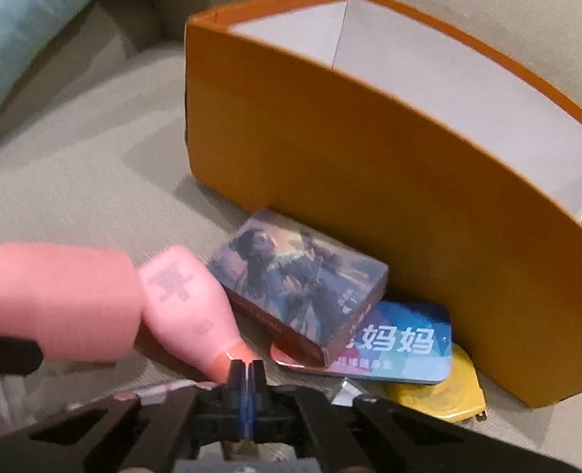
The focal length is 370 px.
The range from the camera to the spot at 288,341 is 0.184 m.
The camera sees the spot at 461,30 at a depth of 0.291 m.
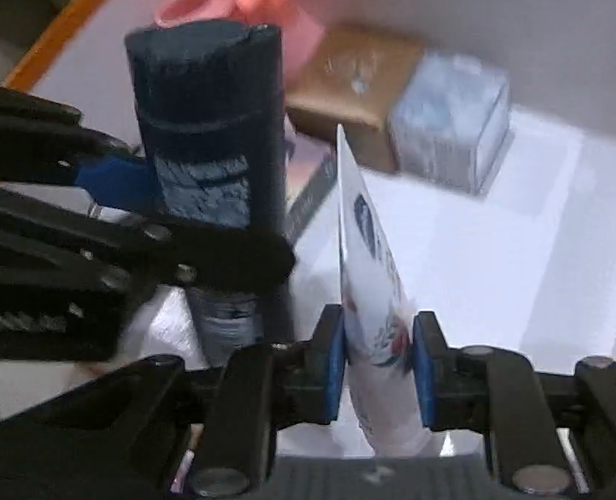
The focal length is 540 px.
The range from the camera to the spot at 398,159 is 0.271 m.
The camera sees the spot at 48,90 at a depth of 0.272 m.
